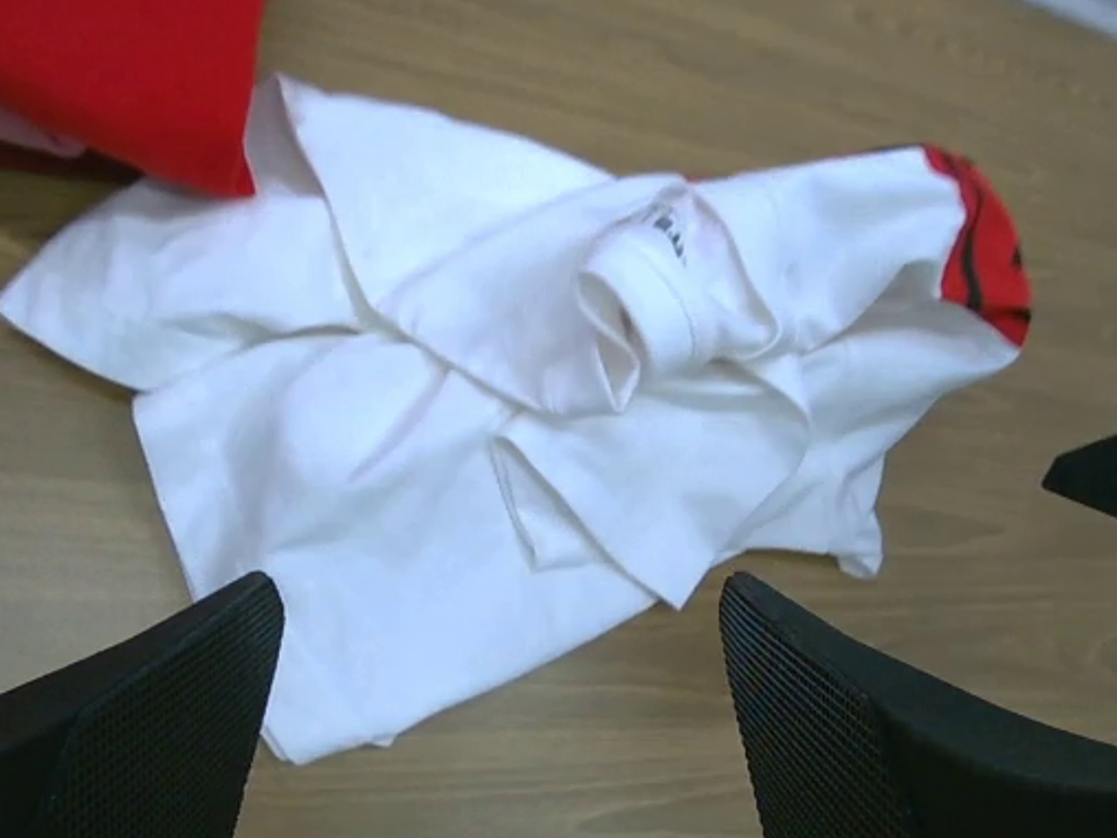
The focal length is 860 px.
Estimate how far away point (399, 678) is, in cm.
30.4
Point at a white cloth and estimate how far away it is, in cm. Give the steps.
Pixel: (473, 386)
Endpoints: (151, 472), (959, 191)
Size in pixels = √((959 - 151)² + (472 - 191)²) = 855 px
True size ≈ 32.9 cm
Distance from the camera = focal length × true size / size in pixels = 860 × 32.9 / 855 = 33.1 cm
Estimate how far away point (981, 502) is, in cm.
45.9
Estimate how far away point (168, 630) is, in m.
0.115
